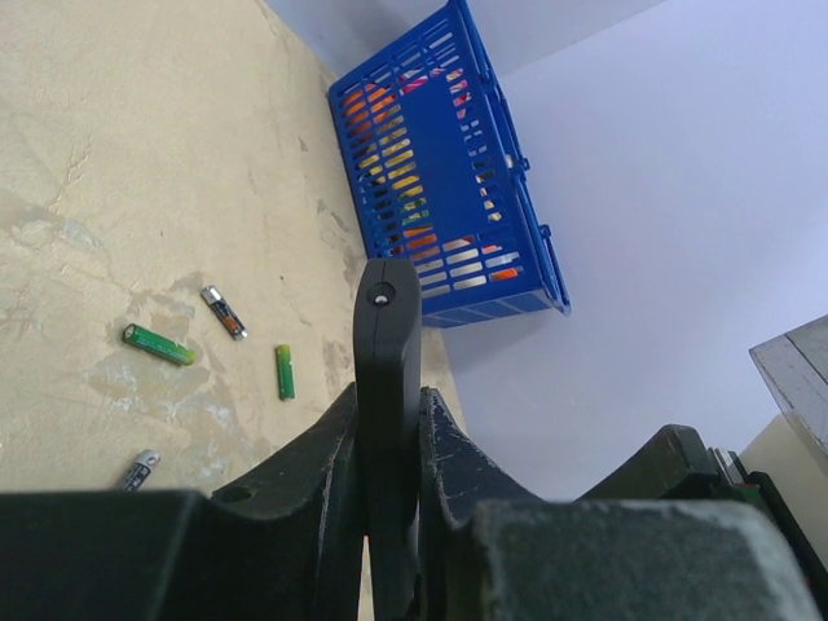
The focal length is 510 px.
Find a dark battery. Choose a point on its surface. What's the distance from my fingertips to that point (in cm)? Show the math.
Where the fingertips would meet: at (394, 398), depth ≈ 14.8 cm
Dark battery: at (214, 298), depth ≈ 33.9 cm
Forward = object depth − fingertip depth = 33.9 − 14.8 = 19.1 cm
Right of the fingertips ≈ -13.2 cm
Down from the fingertips ≈ -3.5 cm
Distance = √(forward² + right² + down²) = √(19.1² + (-13.2)² + (-3.5)²) = 23.5 cm
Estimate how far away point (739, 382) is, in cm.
70.4
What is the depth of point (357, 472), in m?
0.104
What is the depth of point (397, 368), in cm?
9.3
